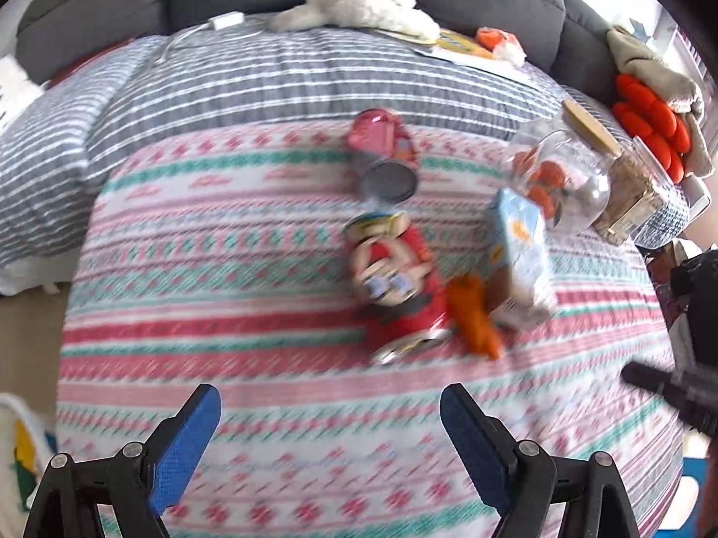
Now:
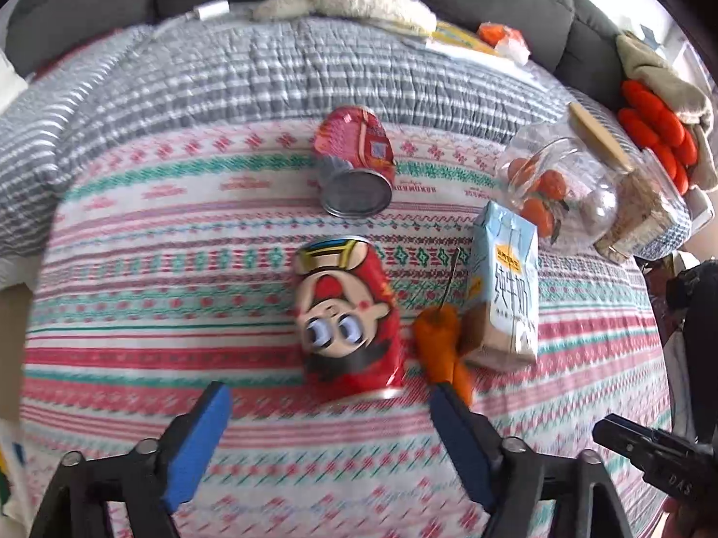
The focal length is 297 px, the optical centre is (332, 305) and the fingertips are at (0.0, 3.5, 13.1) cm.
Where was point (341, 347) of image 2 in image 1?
[394, 298]
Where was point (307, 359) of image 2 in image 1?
[362, 314]
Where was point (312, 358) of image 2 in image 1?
[370, 308]
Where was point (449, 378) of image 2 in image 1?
[479, 334]
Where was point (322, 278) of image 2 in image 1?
[374, 244]
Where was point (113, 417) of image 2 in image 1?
[167, 386]
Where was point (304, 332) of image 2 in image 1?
[361, 288]
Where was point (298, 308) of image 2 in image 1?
[354, 269]
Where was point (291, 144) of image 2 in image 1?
[325, 141]
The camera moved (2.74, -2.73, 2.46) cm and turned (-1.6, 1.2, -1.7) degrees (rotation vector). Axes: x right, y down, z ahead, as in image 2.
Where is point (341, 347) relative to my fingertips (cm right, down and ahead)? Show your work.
Match in image 1: (394, 298)
Lens distortion: small
Corrected for the turn = (394, 298) rotated by (1.6, -1.2, 1.7) degrees = (388, 291)
Shift in y = 291 − 347 = -56 px
Pixels from centre = 291 − 305 = -14 px
Depth = (focal length × move down − pixels from centre × move ahead) ÷ shift = (297 × (-2.73) − (-14) × 2.46) ÷ (-56) = (-810.81 − (-34.44)) ÷ (-56) = -776.37 ÷ (-56) = 13.9 cm
Right of the camera = (x − centre x) × depth ÷ focal length = (341 − 332) × 13.9 ÷ 297 = 0.4 cm
Down from the camera = (y − centre y) × depth ÷ focal length = (347 − 305) × 13.9 ÷ 297 = 2.0 cm
From the fingertips = (right, down, depth) − fingertips = (0.4, 2.0, 13.9) − (0.0, 3.5, 13.1) = (0.4, -1.5, 0.8) cm
Would the fingertips close on that exact spot? maybe
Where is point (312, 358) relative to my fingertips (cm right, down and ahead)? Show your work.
Match in image 1: (370, 308)
Lens distortion: small
Corrected for the turn = (370, 308) rotated by (1.6, -1.2, 1.7) degrees = (364, 301)
Shift in y = 301 − 358 = -57 px
Pixels from centre = 301 − 305 = -4 px
Depth = (focal length × move down − pixels from centre × move ahead) ÷ shift = (297 × (-2.73) − (-4) × 2.46) ÷ (-57) = (-810.81 − (-9.84)) ÷ (-57) = -800.97 ÷ (-57) = 14.1 cm
Right of the camera = (x − centre x) × depth ÷ focal length = (312 − 332) × 14.1 ÷ 297 = -0.9 cm
Down from the camera = (y − centre y) × depth ÷ focal length = (358 − 305) × 14.1 ÷ 297 = 2.5 cm
From the fingertips = (right, down, depth) − fingertips = (-0.9, 2.5, 14.1) − (0.0, 3.5, 13.1) = (-0.9, -1.0, 1.0) cm
Would the fingertips close on that exact spot? maybe
